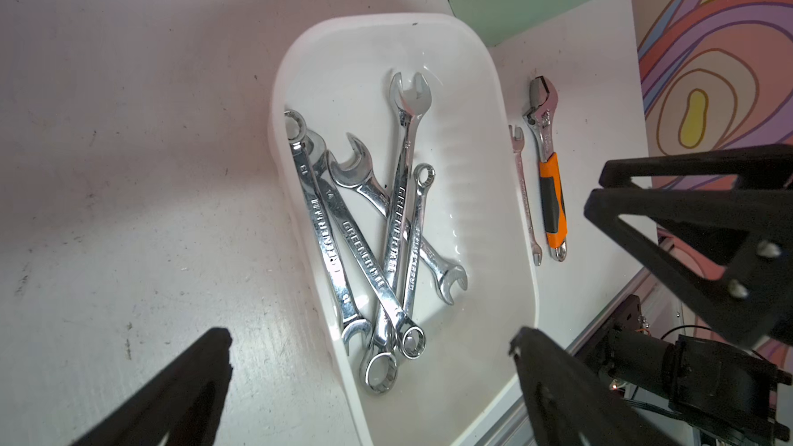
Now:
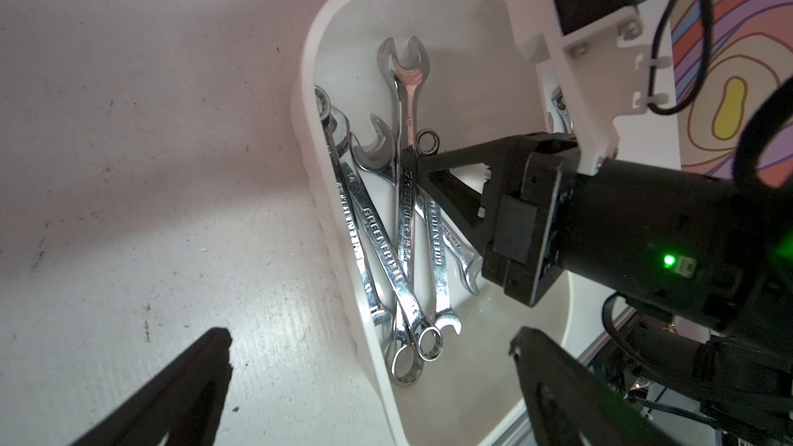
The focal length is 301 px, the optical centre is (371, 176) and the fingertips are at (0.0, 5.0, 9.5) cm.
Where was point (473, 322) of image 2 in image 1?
[447, 331]
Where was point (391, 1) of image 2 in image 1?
[361, 36]
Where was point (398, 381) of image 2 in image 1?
[371, 390]
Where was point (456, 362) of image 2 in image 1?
[427, 371]
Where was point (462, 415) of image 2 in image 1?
[431, 423]
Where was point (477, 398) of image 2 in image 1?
[447, 406]
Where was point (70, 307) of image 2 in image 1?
[52, 328]
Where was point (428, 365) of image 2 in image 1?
[403, 371]
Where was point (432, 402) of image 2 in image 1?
[403, 411]
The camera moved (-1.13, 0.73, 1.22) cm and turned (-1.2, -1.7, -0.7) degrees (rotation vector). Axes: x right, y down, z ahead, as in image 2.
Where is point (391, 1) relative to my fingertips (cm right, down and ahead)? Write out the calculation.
Same point in image 1: (361, 36)
Lens distortion: small
Corrected for the turn = (361, 36) rotated by (1.2, 1.7, 0.7) degrees = (372, 28)
Shift in y = 28 - 1 = 27 px
Pixels from centre = 28 - 176 = -148 px
Depth = (focal length * move down - pixels from centre * move ahead) / shift = (301 * 0.73 - (-148) * 1.22) / 27 = (219.73 - (-180.56)) / 27 = 400.29 / 27 = 14.8 cm
Right of the camera ≈ 1.0 cm
Down from the camera ≈ -8.1 cm
From the fingertips = (right, down, depth) - fingertips = (1.0, -8.1, 14.8) - (0.0, 5.0, 9.5) = (1.0, -13.1, 5.3) cm
Between the fingers? no
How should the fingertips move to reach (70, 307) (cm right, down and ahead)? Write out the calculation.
Same point in image 1: (52, 328)
Lens distortion: small
Corrected for the turn = (52, 328) rotated by (1.2, 1.7, 0.7) degrees = (72, 312)
Shift in y = 312 - 307 = 5 px, too small to triangulate
Depth ≈ 13.6 cm
Right of the camera ≈ -13.7 cm
Down from the camera ≈ 5.6 cm
From the fingertips = (right, down, depth) - fingertips = (-13.7, 5.6, 13.6) - (0.0, 5.0, 9.5) = (-13.7, 0.6, 4.1) cm
Between the fingers? no
